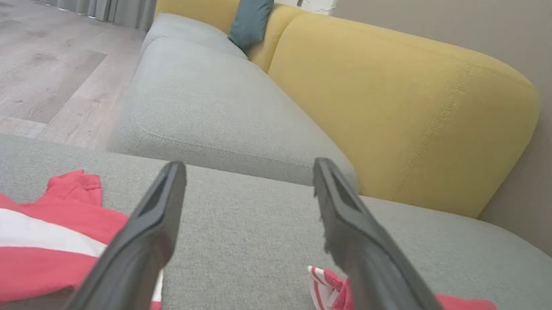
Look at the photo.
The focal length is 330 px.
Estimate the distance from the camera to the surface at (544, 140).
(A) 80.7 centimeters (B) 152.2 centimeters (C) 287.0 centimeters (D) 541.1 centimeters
A
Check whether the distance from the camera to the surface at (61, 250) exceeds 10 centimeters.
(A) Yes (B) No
A
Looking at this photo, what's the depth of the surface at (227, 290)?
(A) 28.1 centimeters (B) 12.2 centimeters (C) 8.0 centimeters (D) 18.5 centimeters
A
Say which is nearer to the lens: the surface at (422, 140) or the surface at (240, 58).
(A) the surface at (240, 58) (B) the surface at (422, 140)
B
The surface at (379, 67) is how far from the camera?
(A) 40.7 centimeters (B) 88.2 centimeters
B
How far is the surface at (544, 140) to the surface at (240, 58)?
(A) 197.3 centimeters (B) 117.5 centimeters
B
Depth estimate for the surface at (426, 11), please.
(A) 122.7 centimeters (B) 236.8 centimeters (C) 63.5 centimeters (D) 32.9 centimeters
A
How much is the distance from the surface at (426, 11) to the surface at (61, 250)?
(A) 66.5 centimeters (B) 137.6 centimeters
B
